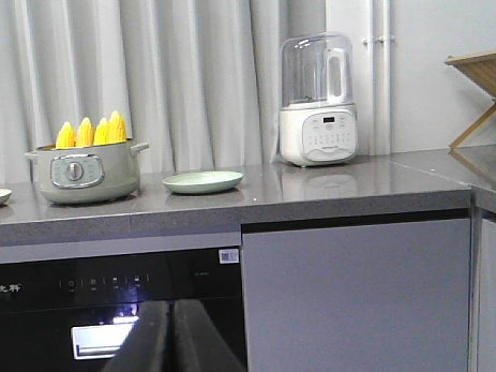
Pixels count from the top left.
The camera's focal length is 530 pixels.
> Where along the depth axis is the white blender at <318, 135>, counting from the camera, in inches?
Looks like 55.9 in.
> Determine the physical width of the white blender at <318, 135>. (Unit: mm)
It's about 199 mm across.
